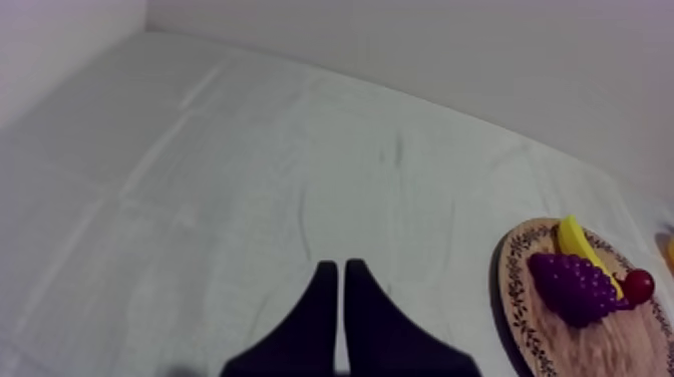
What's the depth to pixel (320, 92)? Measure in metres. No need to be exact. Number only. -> 0.58
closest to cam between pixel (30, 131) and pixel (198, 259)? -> pixel (198, 259)
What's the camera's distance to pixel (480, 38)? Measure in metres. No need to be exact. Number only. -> 0.59
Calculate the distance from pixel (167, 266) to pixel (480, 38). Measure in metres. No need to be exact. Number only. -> 0.58
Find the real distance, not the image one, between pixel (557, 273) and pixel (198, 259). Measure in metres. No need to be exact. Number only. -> 0.36
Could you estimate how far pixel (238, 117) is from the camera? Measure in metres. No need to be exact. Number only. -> 0.49
